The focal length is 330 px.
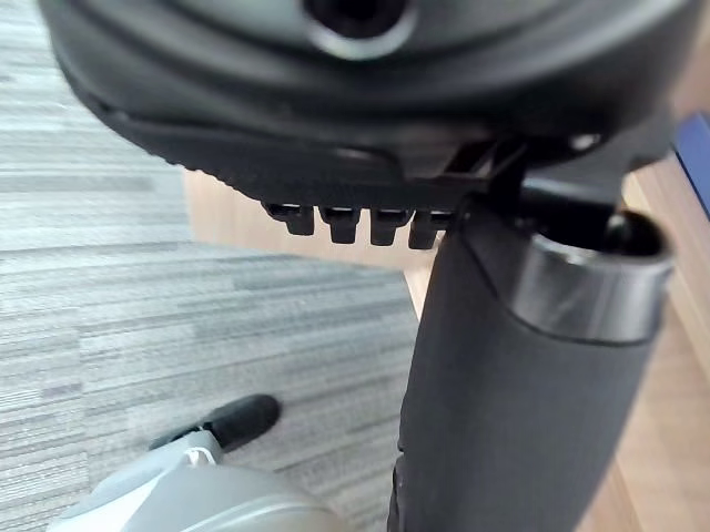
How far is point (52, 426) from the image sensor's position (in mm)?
458

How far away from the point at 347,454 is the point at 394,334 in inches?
9.83

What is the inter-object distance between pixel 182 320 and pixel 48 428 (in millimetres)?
220

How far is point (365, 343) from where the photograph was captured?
681mm

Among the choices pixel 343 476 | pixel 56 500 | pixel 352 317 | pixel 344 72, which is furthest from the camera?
pixel 352 317

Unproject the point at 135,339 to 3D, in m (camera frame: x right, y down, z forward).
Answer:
(-0.372, 0.091, 0.529)

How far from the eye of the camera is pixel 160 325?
1.803 ft

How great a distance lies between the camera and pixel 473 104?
38mm

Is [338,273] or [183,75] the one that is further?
[338,273]

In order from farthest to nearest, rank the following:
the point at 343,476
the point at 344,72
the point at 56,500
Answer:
the point at 343,476
the point at 56,500
the point at 344,72

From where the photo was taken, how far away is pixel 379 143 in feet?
0.145

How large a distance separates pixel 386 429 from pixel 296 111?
0.675 m

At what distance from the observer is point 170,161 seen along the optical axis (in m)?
0.057

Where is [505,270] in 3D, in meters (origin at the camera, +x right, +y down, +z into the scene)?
(0.017, -0.001, 0.041)

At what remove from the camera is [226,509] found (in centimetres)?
12.3

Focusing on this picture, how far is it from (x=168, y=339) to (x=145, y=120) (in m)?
0.595

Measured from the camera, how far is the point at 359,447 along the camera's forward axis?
0.611m

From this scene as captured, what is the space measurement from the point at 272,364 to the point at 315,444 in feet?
0.530

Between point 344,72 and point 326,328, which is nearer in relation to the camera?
point 344,72

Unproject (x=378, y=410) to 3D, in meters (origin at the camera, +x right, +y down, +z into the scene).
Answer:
(0.020, 0.250, 0.647)

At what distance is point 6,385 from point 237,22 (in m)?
0.666

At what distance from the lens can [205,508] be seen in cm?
13.1

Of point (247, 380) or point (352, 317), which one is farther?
point (352, 317)
